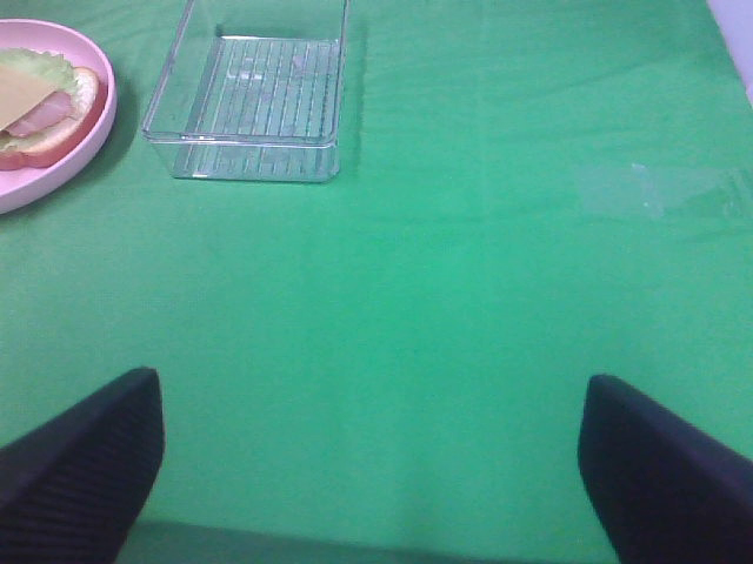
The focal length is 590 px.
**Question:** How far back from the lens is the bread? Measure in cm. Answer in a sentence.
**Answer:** Looking through the camera, the bread is about 41.8 cm away.

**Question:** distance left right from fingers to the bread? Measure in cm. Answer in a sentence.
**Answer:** With respect to the gripper tips, the lateral displacement of the bread is 23.0 cm left.

